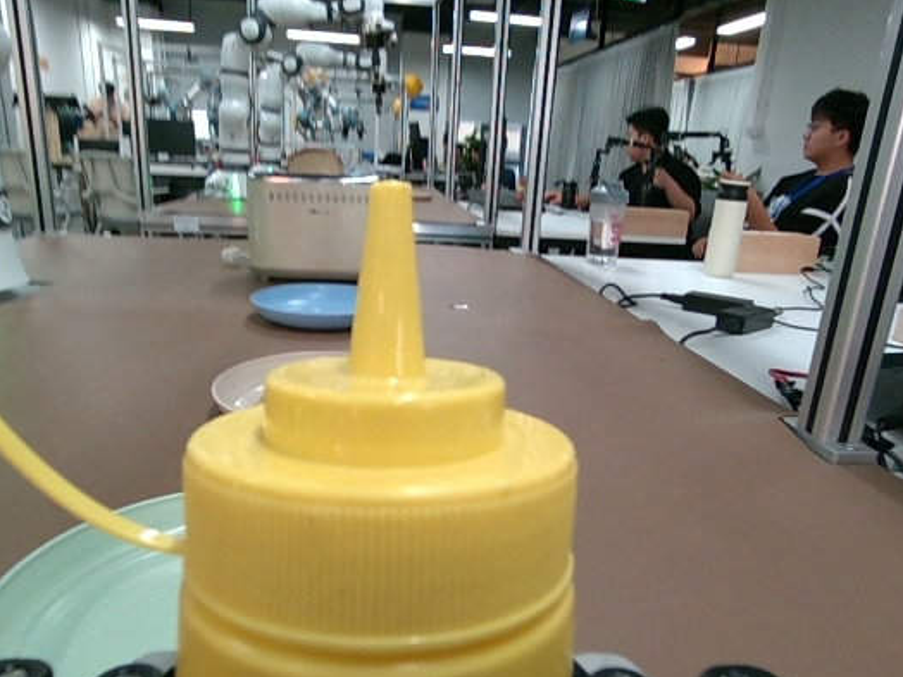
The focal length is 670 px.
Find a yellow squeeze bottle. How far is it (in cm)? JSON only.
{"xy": [376, 619], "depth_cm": 8.0}
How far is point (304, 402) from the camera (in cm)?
8.7
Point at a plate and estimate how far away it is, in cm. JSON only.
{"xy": [88, 602], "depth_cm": 32.2}
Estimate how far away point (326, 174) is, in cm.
114.6
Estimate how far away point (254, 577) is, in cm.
8.1
